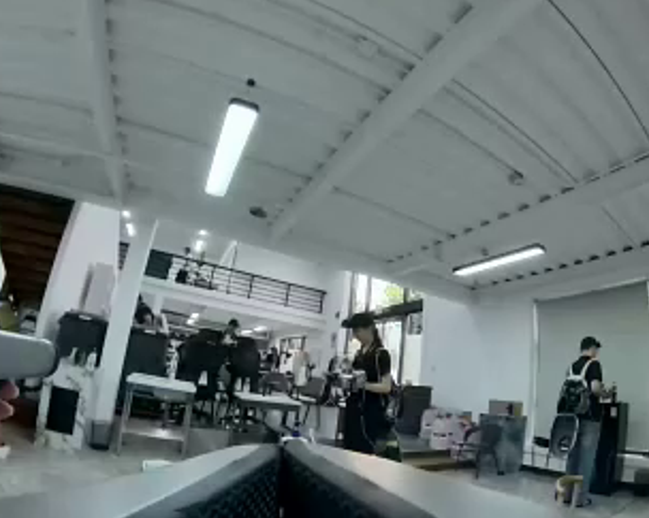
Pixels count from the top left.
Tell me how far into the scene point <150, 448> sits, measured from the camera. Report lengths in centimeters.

307.1

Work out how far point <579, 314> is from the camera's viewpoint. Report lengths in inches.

167.2

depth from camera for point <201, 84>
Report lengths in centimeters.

219.8

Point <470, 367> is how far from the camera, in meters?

5.646

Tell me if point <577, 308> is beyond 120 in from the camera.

yes

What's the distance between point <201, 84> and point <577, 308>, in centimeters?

555.7

